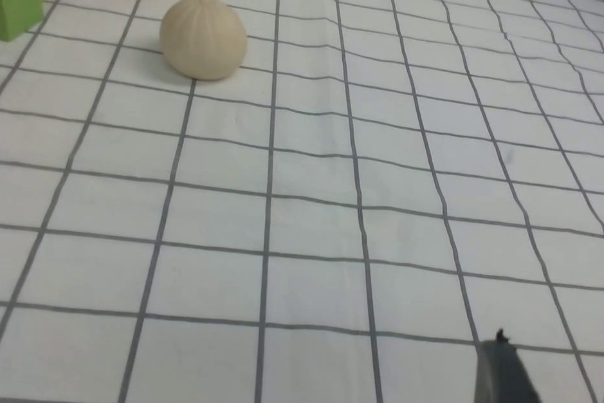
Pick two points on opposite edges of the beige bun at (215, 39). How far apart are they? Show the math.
True size ~ 5.0 cm
Endpoints: (160, 39), (246, 39)
Apparent size = 246 - 160 = 86 px
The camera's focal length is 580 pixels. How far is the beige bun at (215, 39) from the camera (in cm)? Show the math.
Distance = focal length * true size / apparent size = 580 * 5.0 / 86 = 33.7 cm
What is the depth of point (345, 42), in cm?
42.8
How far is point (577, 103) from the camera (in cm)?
43.1
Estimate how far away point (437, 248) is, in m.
0.297
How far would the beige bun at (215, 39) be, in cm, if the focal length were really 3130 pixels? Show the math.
Distance = focal length * true size / apparent size = 3130 * 5.0 / 86 = 182.0 cm
